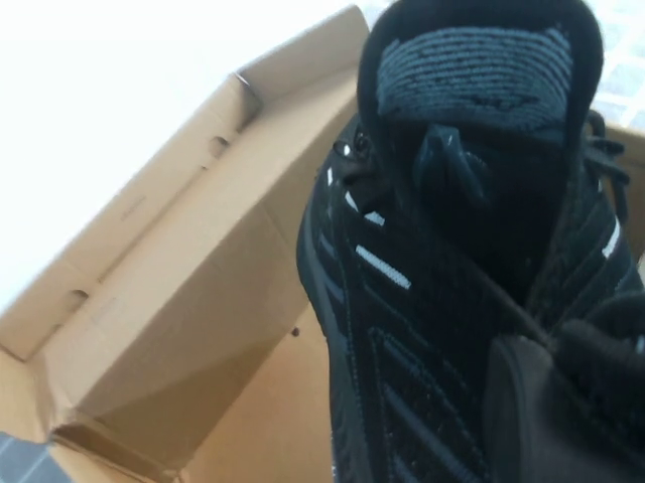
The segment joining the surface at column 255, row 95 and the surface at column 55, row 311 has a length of eleven inches.
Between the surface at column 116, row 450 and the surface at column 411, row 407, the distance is twelve inches.
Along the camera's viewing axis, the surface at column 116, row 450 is fifteen inches out.
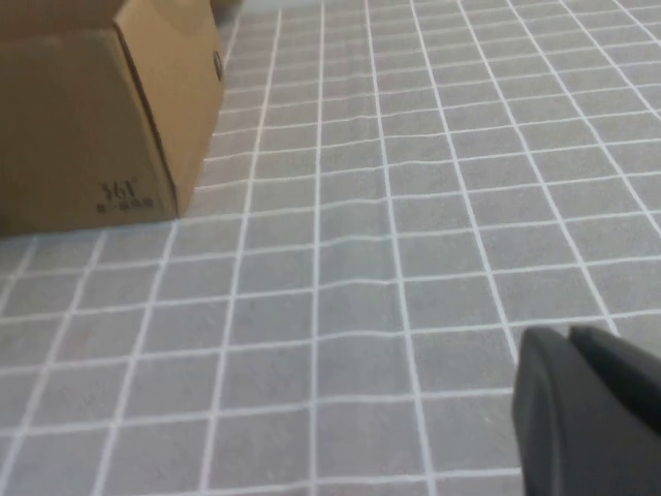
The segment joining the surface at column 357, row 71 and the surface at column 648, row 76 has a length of nine inches.
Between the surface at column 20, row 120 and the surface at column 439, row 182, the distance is ten inches.
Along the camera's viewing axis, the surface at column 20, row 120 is fifteen inches out.
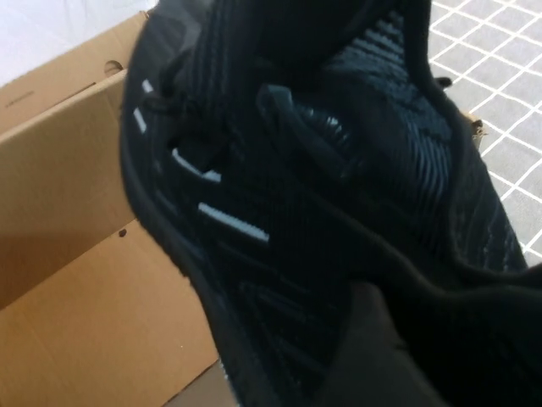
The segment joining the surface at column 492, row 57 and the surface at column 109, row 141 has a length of sixteen inches.
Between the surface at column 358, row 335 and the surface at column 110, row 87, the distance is twelve inches.
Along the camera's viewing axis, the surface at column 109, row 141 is fifteen inches out.
